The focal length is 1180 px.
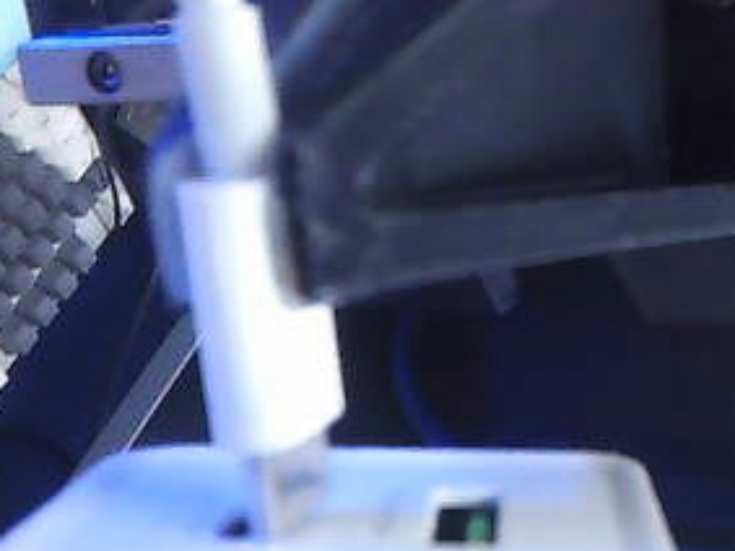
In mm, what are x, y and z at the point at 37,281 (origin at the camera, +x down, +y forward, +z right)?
(4, 651, -175)

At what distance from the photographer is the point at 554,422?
0.549 ft

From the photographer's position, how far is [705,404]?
0.157 metres

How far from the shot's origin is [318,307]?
0.081 metres

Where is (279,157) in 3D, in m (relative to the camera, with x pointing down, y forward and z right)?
(-0.008, 0.081, -0.006)

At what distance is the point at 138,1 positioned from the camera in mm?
689

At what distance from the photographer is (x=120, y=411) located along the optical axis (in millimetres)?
530

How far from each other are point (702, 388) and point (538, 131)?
2.53 inches

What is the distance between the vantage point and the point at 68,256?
668 millimetres

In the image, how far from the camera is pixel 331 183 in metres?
0.081

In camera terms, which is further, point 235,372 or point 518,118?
point 518,118

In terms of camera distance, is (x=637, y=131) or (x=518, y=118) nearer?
(x=518, y=118)

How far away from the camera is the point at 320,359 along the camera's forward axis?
0.080 metres

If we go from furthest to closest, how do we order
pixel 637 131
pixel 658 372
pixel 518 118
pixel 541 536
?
pixel 658 372 > pixel 637 131 > pixel 518 118 > pixel 541 536

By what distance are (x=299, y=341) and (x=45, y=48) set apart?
127mm

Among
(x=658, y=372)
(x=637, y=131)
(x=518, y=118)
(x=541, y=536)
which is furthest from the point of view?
(x=658, y=372)

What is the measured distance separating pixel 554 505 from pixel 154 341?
0.607 m

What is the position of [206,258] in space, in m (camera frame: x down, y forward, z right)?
(-0.001, 0.077, -0.010)

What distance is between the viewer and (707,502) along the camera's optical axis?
0.531ft

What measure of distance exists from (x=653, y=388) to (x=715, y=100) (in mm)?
44

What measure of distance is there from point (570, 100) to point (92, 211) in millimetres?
592

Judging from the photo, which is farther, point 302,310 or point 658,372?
point 658,372

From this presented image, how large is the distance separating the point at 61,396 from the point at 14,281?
75 millimetres
